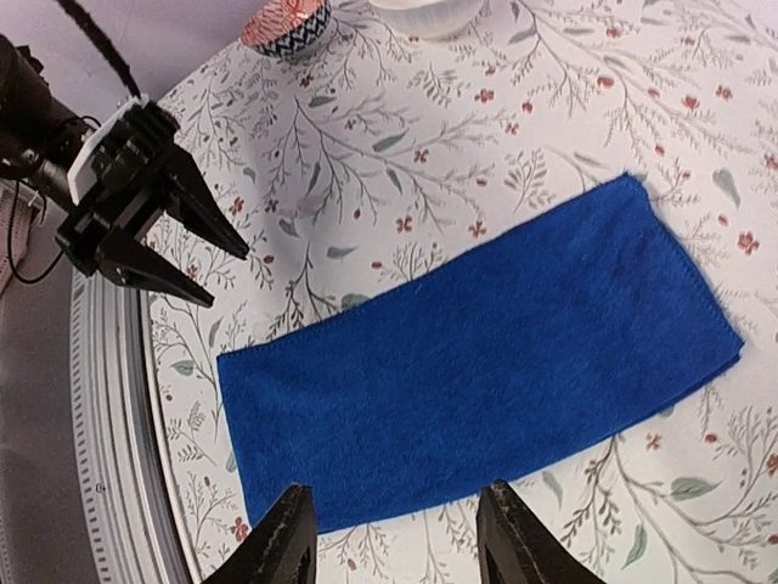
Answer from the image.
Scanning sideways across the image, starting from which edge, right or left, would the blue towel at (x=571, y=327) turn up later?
left
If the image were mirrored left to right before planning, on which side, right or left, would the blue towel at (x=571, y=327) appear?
left
